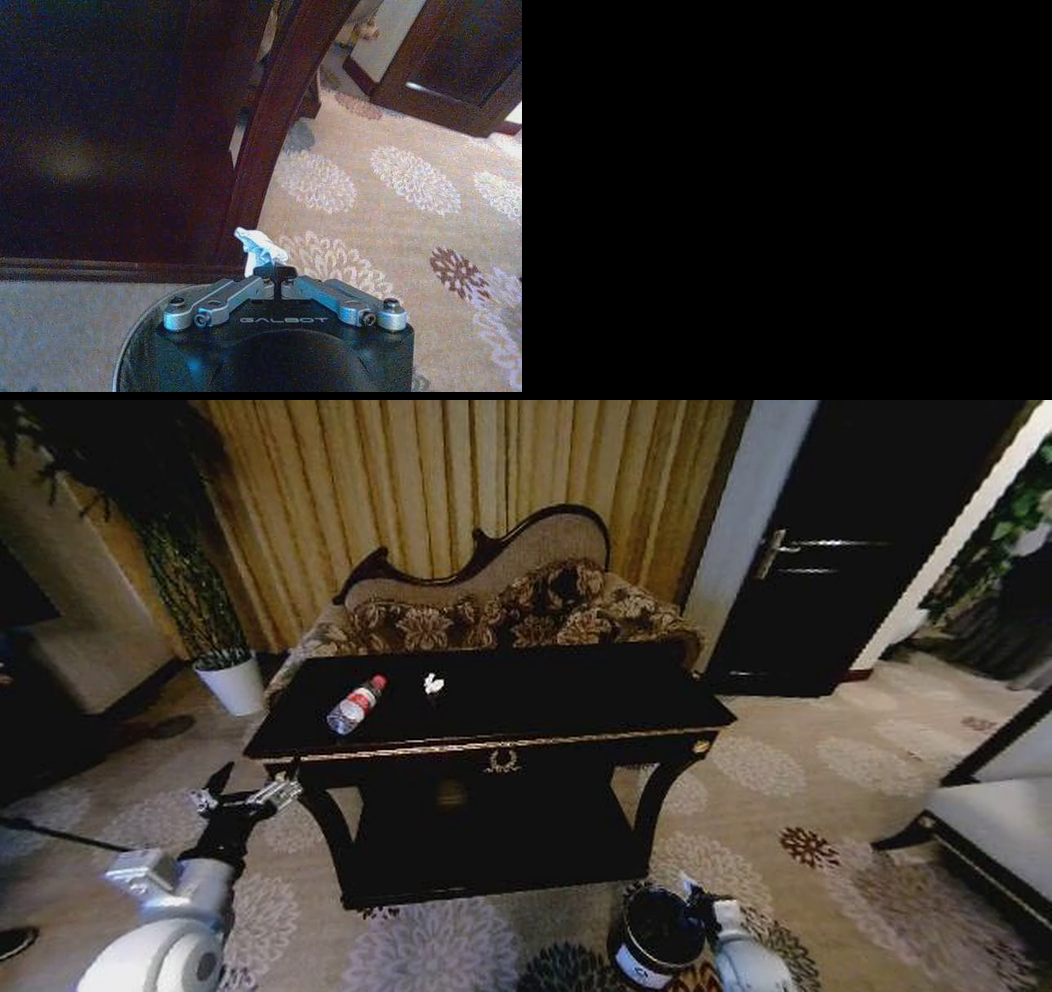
pixel (500, 81) range from camera = 184 cm
pixel (448, 227) distance from viewpoint = 123 cm
camera range to pixel (128, 305) = 68 cm
pixel (448, 227) distance from pixel (231, 223) = 98 cm
front-most of pixel (384, 198), pixel (231, 223) = pixel (231, 223)
